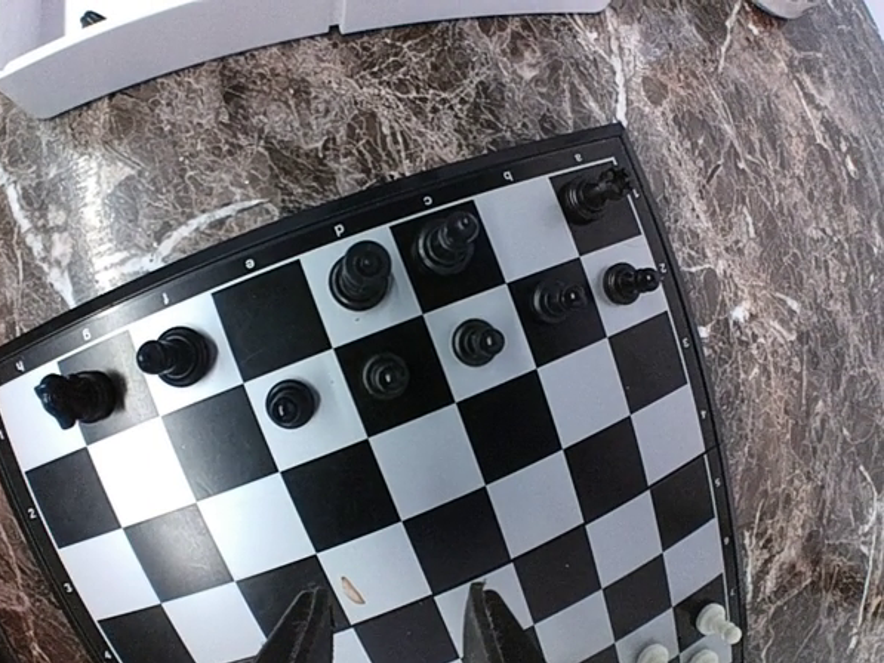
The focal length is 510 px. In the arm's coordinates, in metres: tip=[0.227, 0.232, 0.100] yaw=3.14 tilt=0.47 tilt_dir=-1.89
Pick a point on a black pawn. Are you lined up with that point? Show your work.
Black pawn: pixel (178, 355)
Going straight down, the gripper lands at: (365, 510)
Error right in the image ≈ -0.056 m
Error up in the image ≈ 0.052 m
Image right, in the arm's axes = (cos(yaw), sin(yaw)) = (cos(3.14), sin(3.14)) = (-1.000, 0.002)
Image up, in the arm's axes = (-sin(yaw), cos(yaw)) = (-0.002, -1.000)
Move = error right * image right + error up * image up = -0.056 * (-1.000, 0.002) + 0.052 * (-0.002, -1.000) = (0.056, -0.052) m
Goal = tip + move = (0.227, 0.232) + (0.056, -0.052) = (0.283, 0.180) m
Length of the move = sqrt(0.056^2 + (-0.052)^2) = 0.076 m
Lined up (within 0.02 m)? 0.076 >= 0.02, so no
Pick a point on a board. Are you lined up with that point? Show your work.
Board: pixel (553, 472)
Going straight down, the gripper lands at: (365, 510)
Error right in the image ≈ 0.068 m
Error up in the image ≈ 0.009 m
Image right, in the arm's axes = (cos(yaw), sin(yaw)) = (cos(3.14), sin(3.14)) = (-1.000, 0.002)
Image up, in the arm's axes = (-sin(yaw), cos(yaw)) = (-0.002, -1.000)
Move = error right * image right + error up * image up = 0.068 * (-1.000, 0.002) + 0.009 * (-0.002, -1.000) = (-0.068, -0.009) m
Goal = tip + move = (0.227, 0.232) + (-0.068, -0.009) = (0.159, 0.223) m
Length of the move = sqrt((-0.068)^2 + (-0.009)^2) = 0.069 m
Lined up (within 0.02 m)? 0.069 >= 0.02, so no
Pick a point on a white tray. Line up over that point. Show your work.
White tray: pixel (52, 65)
Going straight down, the gripper lands at: (365, 510)
Error right in the image ≈ -0.114 m
Error up in the image ≈ 0.156 m
Image right, in the arm's axes = (cos(yaw), sin(yaw)) = (cos(3.14), sin(3.14)) = (-1.000, 0.002)
Image up, in the arm's axes = (-sin(yaw), cos(yaw)) = (-0.002, -1.000)
Move = error right * image right + error up * image up = -0.114 * (-1.000, 0.002) + 0.156 * (-0.002, -1.000) = (0.114, -0.156) m
Goal = tip + move = (0.227, 0.232) + (0.114, -0.156) = (0.341, 0.076) m
Length of the move = sqrt(0.114^2 + (-0.156)^2) = 0.193 m
Lined up before the move (within 0.02 m)? 0.193 >= 0.02, so no
